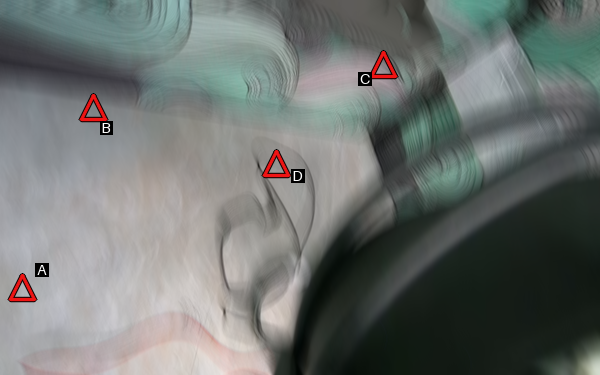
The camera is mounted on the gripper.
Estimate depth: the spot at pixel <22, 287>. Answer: 36.6 cm
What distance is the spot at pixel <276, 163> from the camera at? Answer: 69.4 cm
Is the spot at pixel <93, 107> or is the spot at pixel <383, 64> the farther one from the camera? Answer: the spot at pixel <383, 64>
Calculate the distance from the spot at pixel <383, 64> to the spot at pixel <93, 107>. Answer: 66.7 cm
